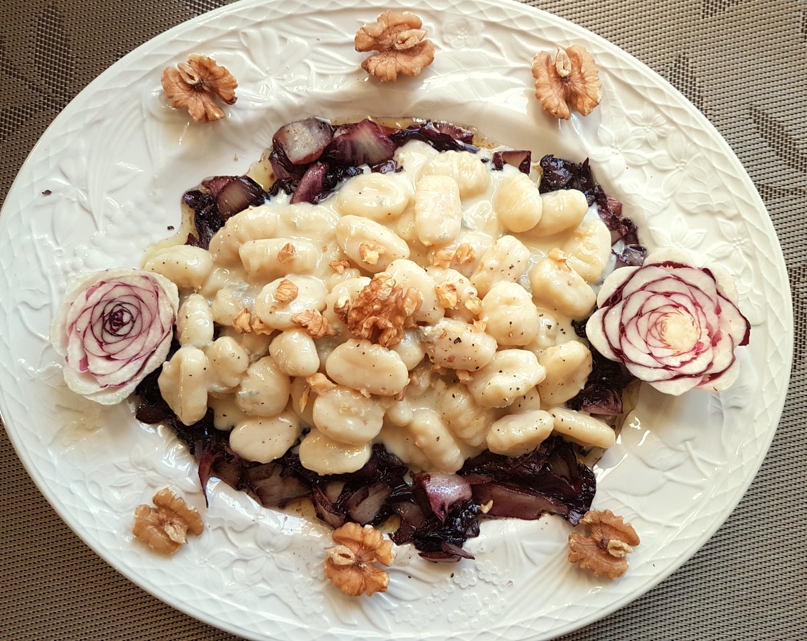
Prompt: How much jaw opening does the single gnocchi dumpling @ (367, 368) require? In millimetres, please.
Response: 19 millimetres.

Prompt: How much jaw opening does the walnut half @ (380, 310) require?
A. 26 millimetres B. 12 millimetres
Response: A

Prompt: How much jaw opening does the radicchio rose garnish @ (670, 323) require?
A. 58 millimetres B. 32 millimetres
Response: A

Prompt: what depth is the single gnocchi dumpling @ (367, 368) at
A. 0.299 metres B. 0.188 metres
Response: A

